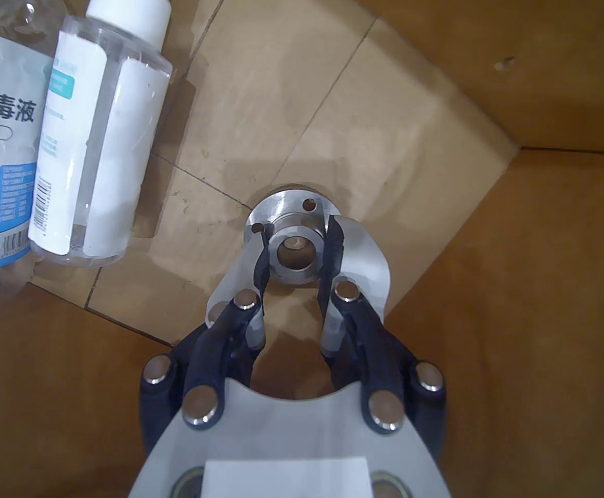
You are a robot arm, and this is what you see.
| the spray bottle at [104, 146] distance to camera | 3.5 in |
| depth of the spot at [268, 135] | 4.8 in |
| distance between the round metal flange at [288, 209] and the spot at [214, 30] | 3.5 in |
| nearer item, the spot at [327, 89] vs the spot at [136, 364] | the spot at [327, 89] |
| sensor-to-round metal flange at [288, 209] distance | 5.1 in |
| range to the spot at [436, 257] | 6.0 in |
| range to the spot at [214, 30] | 4.0 in |
